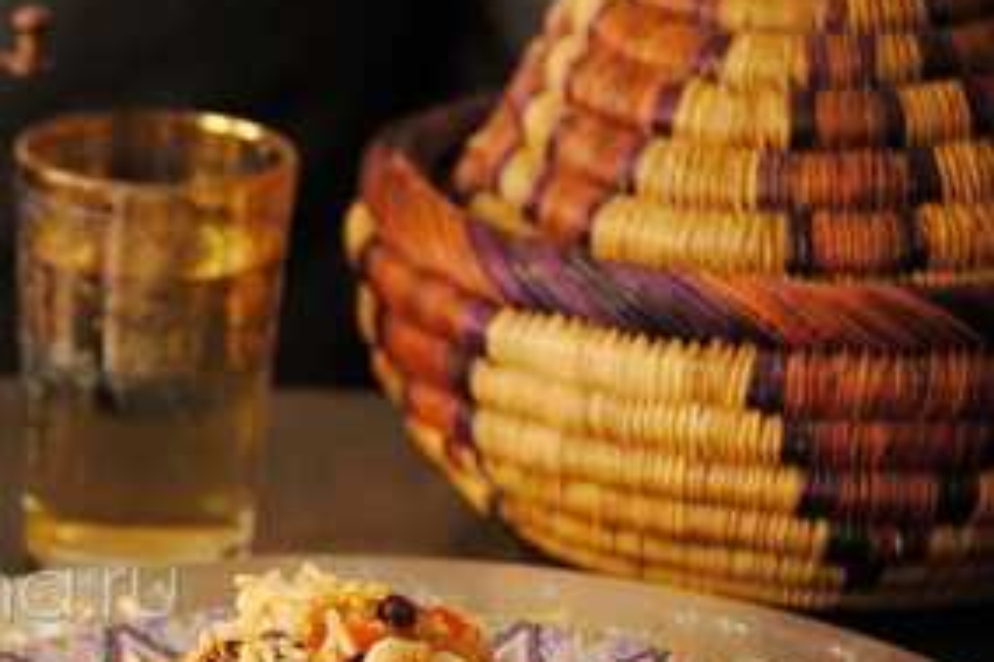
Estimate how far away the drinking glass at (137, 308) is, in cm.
119.2
